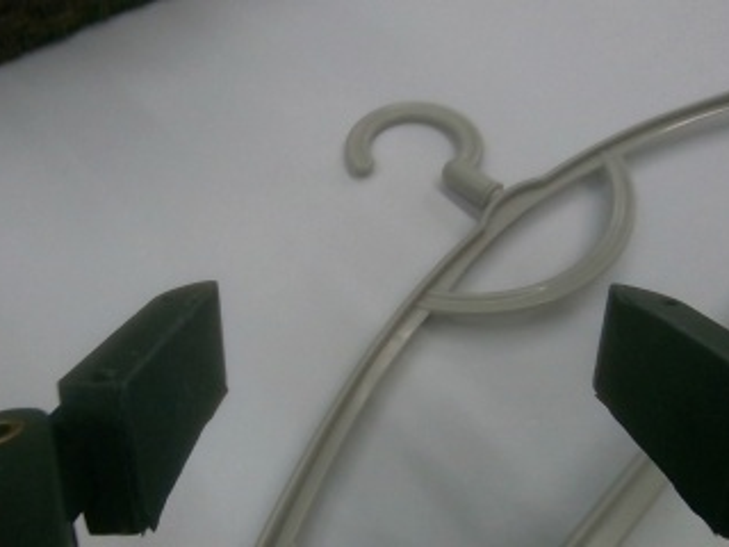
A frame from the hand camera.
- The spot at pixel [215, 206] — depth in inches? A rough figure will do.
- Approximately 9 inches.
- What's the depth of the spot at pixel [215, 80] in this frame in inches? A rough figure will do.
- 11 inches, roughly.
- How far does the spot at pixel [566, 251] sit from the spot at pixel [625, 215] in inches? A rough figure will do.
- 1 inch or so.
